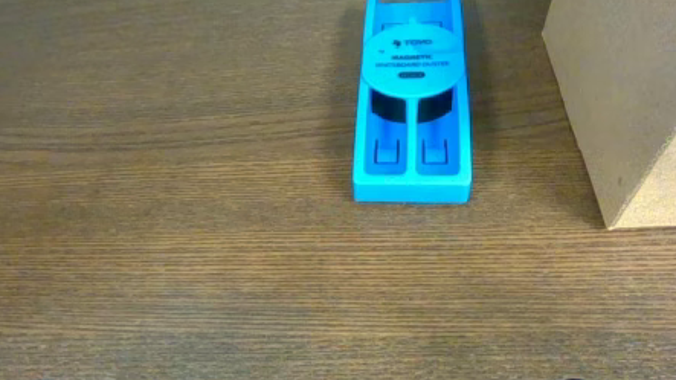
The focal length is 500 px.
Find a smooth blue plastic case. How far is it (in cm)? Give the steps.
Pixel: (411, 159)
Opposite edges: (359, 94), (467, 94)
Size in the image = 467 - 359 = 108 px
Actual size ≈ 5.2 cm
Distance from the camera = focal length · actual size / size in the image = 500 · 5.2 / 108 = 24.1 cm
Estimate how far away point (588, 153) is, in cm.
22.5
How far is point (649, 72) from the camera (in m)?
0.170
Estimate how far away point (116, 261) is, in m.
0.243
